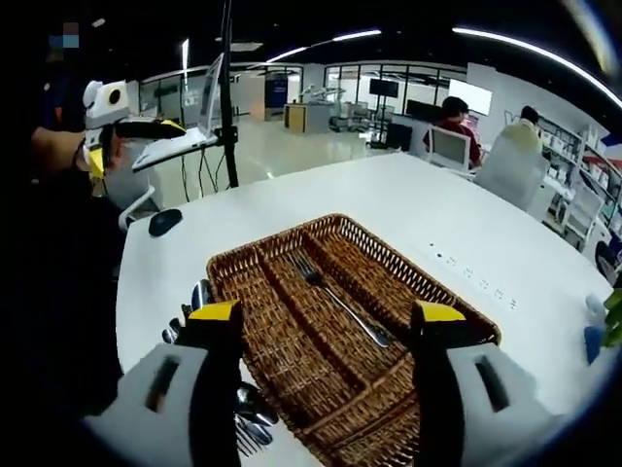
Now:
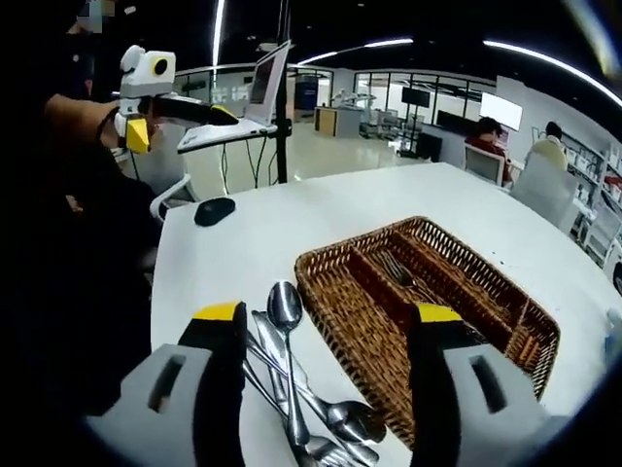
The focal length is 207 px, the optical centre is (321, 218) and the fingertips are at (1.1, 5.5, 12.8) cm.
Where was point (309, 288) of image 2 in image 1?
[223, 285]
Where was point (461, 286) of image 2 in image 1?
[361, 284]
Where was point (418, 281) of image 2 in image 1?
[327, 279]
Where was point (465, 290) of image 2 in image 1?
[364, 288]
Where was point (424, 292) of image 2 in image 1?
[330, 289]
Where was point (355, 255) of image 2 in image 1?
[260, 255]
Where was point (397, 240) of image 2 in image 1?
[307, 239]
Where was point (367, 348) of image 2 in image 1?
[265, 339]
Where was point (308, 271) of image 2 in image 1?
[221, 271]
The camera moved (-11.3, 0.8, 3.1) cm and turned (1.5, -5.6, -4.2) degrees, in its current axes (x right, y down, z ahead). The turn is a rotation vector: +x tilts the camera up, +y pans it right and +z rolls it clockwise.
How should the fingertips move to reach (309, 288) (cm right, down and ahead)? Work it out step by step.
Same point in image 1: (223, 285)
Lens distortion: too large to triangulate
Depth by eye ≈ 21.6 cm
Right of the camera ≈ -1.3 cm
Down from the camera ≈ 7.6 cm
From the fingertips = (right, down, depth) - fingertips = (-1.3, 7.6, 21.6) - (1.1, 5.5, 12.8) = (-2.4, 2.1, 8.8) cm
Would the fingertips close on that exact spot? no
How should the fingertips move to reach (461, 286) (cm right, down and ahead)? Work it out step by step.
Same point in image 1: (361, 284)
Lens distortion: too large to triangulate
Depth by eye ≈ 21.6 cm
Right of the camera ≈ 18.4 cm
Down from the camera ≈ 9.0 cm
From the fingertips = (right, down, depth) - fingertips = (18.4, 9.0, 21.6) - (1.1, 5.5, 12.8) = (17.3, 3.5, 8.8) cm
Would the fingertips close on that exact spot? no
